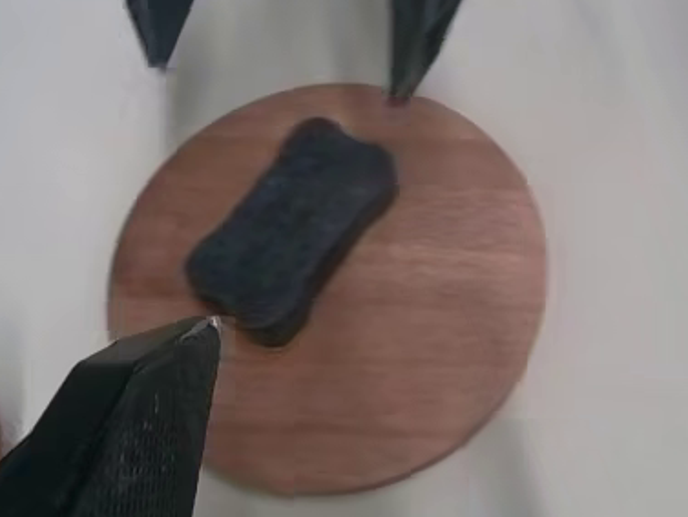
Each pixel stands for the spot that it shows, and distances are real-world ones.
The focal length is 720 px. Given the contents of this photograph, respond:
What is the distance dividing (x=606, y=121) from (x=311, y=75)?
0.105 meters

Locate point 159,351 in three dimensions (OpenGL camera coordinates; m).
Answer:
(-0.021, -0.011, -0.084)

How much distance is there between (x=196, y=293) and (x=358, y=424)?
0.063m

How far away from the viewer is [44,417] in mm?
71

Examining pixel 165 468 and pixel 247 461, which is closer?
pixel 165 468

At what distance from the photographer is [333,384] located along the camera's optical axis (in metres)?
0.209

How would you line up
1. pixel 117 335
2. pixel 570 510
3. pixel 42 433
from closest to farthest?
pixel 42 433
pixel 570 510
pixel 117 335

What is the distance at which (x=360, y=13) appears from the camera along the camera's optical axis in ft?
0.893

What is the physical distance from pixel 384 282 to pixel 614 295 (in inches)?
2.77

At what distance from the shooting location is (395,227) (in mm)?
226

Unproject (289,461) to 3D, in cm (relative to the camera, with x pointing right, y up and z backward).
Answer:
(-1.5, -5.7, -20.2)

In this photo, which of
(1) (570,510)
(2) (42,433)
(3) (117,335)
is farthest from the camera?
(3) (117,335)

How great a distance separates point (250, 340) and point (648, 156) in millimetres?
141

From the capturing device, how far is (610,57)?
249 mm

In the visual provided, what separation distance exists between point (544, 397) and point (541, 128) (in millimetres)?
92

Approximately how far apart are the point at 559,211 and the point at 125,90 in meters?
0.164

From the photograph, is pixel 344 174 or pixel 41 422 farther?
pixel 344 174

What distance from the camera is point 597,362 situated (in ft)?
0.675

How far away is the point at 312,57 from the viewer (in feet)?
0.874

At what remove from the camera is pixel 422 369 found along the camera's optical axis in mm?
206

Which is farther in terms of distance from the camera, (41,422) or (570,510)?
(570,510)

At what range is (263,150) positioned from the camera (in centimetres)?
24.5

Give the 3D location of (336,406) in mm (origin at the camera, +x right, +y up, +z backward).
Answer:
(-2, -42, -206)
